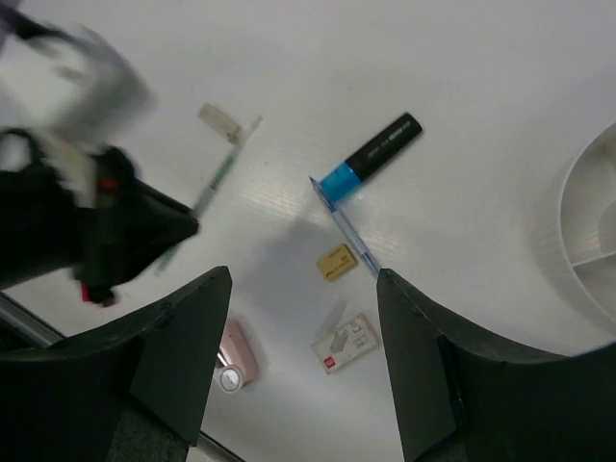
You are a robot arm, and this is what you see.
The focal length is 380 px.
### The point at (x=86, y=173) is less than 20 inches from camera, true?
yep

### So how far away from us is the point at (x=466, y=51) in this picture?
Approximately 34.3 centimetres.

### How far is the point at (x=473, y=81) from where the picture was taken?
33.7 centimetres, roughly.

